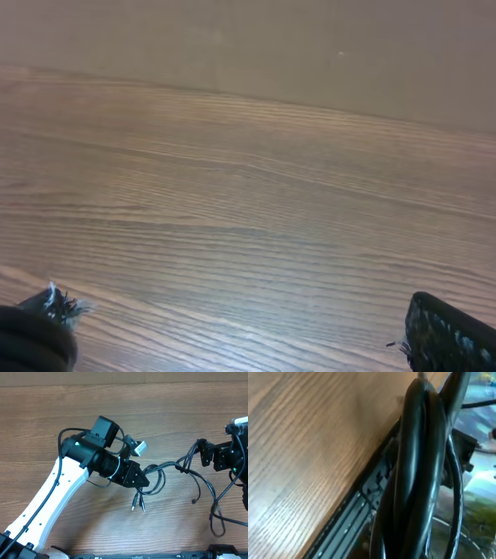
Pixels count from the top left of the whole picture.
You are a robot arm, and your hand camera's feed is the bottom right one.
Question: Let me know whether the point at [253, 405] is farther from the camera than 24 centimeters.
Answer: yes

